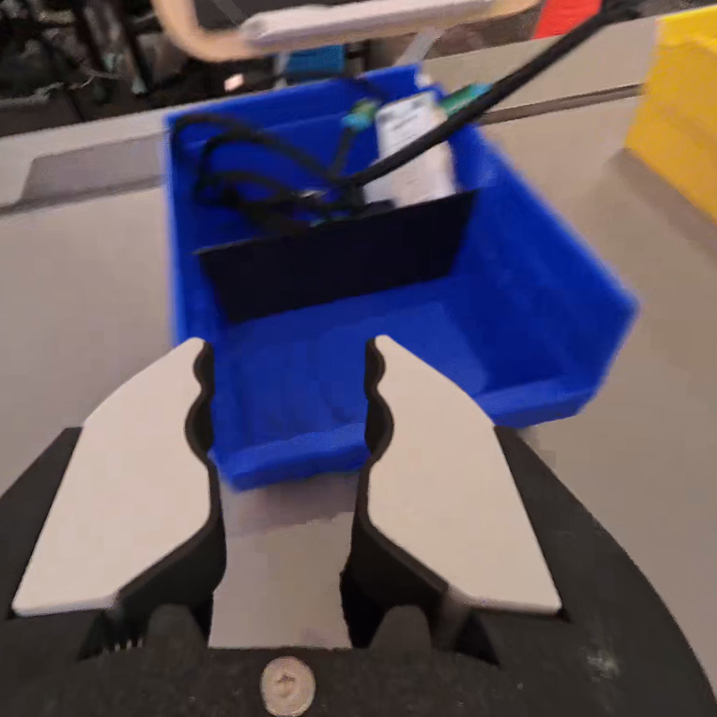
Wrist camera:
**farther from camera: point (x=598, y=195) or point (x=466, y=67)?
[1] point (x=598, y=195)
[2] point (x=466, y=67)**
2

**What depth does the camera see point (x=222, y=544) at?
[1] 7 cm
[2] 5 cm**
1

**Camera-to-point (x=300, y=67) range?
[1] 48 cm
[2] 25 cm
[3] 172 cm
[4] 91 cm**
1

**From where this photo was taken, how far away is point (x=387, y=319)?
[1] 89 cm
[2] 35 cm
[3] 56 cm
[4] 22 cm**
2

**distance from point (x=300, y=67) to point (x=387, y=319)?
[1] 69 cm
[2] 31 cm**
2

